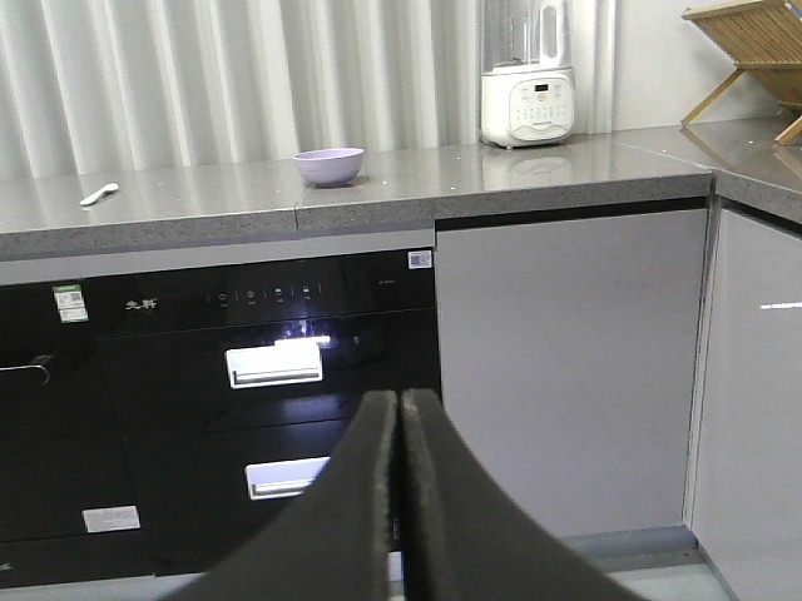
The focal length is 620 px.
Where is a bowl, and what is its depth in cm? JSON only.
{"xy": [330, 164], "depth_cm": 112.8}
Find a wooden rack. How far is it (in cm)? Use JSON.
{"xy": [752, 50], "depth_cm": 141.2}
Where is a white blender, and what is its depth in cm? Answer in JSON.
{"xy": [528, 77], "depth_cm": 138.8}
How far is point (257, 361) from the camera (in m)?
1.12
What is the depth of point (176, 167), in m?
1.61
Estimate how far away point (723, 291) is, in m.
1.05
